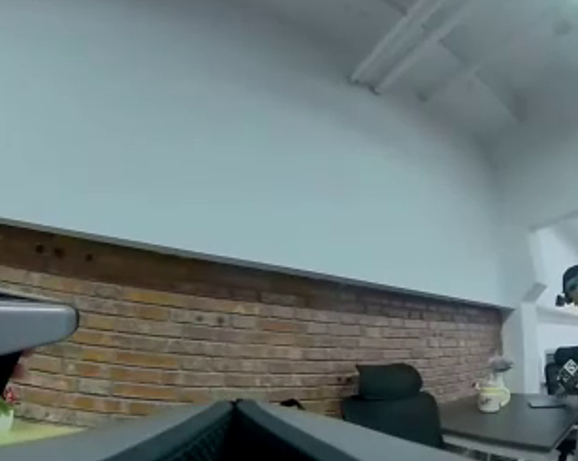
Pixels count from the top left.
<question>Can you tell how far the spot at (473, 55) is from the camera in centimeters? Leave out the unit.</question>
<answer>188.6</answer>
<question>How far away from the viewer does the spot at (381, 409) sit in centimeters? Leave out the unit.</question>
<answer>105.4</answer>
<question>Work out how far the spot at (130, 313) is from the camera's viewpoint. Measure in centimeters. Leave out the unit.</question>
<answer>89.3</answer>
